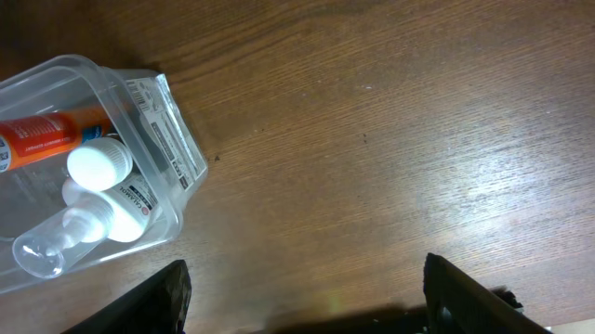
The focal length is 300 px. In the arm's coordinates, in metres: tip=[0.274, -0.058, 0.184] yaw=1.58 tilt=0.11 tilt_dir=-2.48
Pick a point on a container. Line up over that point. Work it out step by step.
Container: pixel (30, 199)
Where the gripper would land: (310, 133)
Offset right in the image: about -0.306 m
Offset up in the image: about -0.080 m
Image right, in the arm's axes = (cos(yaw), sin(yaw)) = (cos(1.58), sin(1.58)) = (-0.009, 1.000)
Image up, in the arm's axes = (-sin(yaw), cos(yaw)) = (-1.000, -0.009)
Move = offset right * image right + offset up * image up = -0.306 * (-0.009, 1.000) + (-0.080) * (-1.000, -0.009) = (0.083, -0.305) m
Target = tip + move = (0.274, -0.058) + (0.083, -0.305) = (0.357, -0.363) m
Length of the move = sqrt(0.083^2 + (-0.305)^2) = 0.316 m
Already lined up (within 0.02 m)? 0.316 >= 0.02, so no
